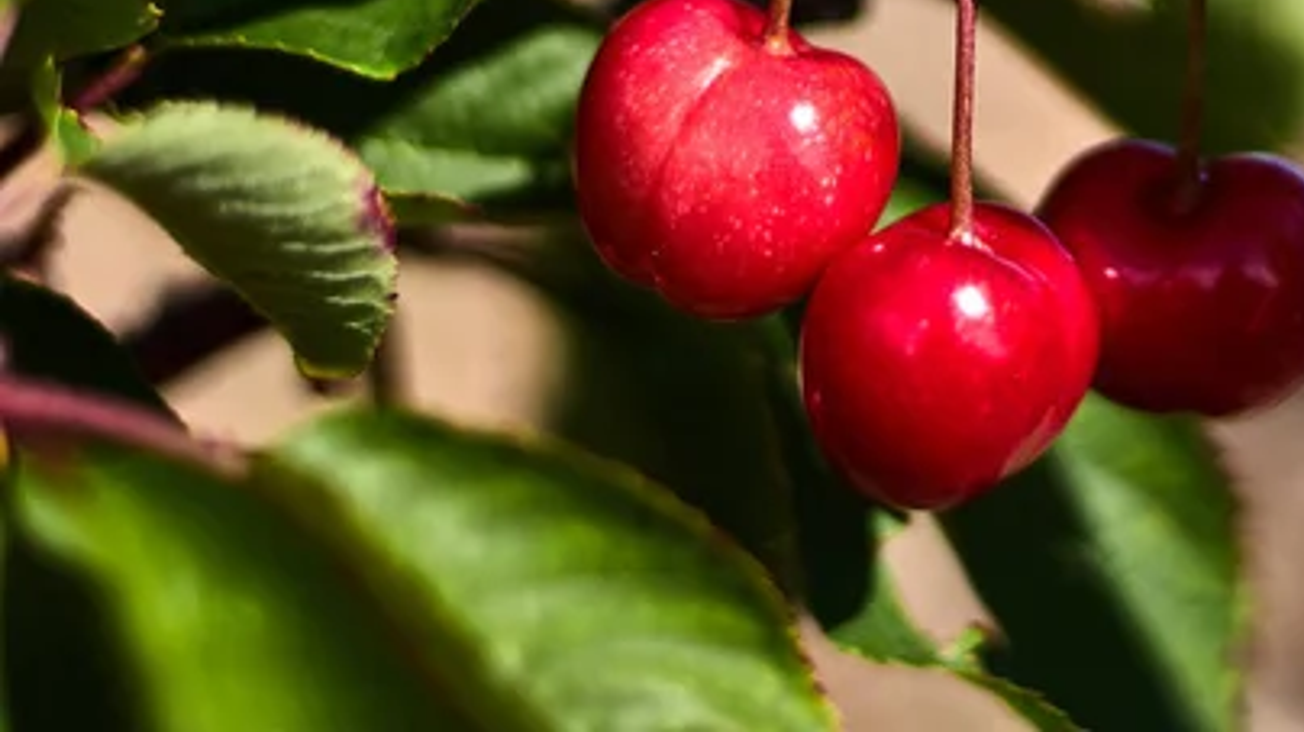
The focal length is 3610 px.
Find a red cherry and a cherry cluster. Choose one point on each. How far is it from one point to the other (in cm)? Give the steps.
Red cherry: at (727, 156), depth ~ 23.5 cm
Cherry cluster: at (934, 282), depth ~ 23.7 cm
Gap across the image ~ 1.6 cm
Depth gap = 23.7 - 23.5 = 0.2 cm
Total distance = sqrt(gap across the image**2 + depth gap**2) = sqrt(1.6**2 + 0.2**2) = 1.6 cm
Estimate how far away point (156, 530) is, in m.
0.202
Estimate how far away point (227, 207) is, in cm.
21.6
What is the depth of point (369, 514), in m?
0.198
